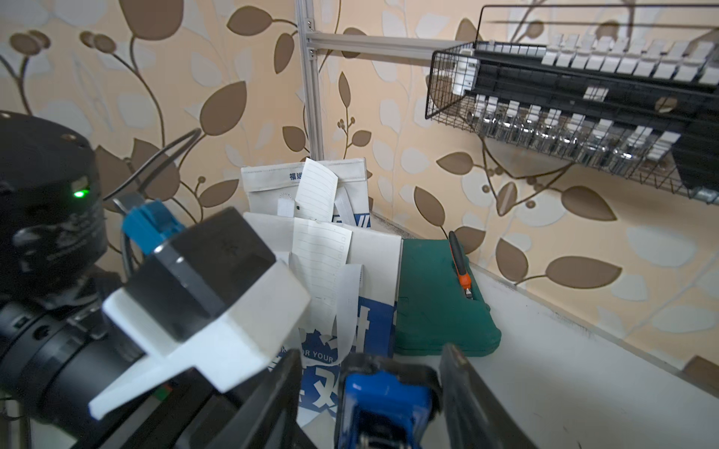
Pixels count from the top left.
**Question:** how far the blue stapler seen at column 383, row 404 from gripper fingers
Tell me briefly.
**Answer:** My estimate: 20 millimeters.

